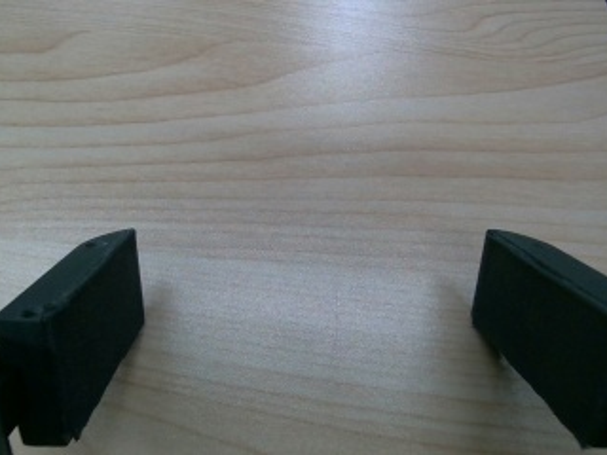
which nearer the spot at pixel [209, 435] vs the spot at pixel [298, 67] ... The spot at pixel [209, 435]
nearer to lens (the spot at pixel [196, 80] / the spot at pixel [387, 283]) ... The spot at pixel [387, 283]
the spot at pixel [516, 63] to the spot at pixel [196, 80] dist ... 11.4 cm
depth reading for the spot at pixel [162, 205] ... 11.5 cm
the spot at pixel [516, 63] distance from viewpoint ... 15.2 cm
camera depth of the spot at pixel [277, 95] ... 13.8 cm
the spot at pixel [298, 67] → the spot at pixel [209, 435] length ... 11.8 cm
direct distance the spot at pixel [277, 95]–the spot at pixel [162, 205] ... 5.5 cm
